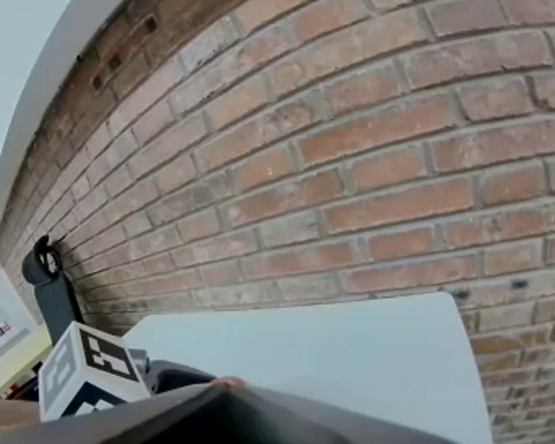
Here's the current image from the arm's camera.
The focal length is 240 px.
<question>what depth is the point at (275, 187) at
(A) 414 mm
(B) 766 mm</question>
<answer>A</answer>
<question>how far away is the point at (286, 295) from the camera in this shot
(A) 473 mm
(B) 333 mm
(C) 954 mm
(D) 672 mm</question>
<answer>A</answer>
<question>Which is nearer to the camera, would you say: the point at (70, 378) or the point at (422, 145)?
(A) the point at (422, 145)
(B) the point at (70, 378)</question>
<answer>B</answer>
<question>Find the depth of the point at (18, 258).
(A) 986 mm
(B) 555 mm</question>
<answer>A</answer>
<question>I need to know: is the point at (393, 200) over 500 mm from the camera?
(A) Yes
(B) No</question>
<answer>B</answer>
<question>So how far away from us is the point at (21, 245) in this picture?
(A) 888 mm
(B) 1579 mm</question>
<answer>A</answer>
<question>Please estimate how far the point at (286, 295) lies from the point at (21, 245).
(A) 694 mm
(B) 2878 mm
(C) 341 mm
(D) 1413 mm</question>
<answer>D</answer>
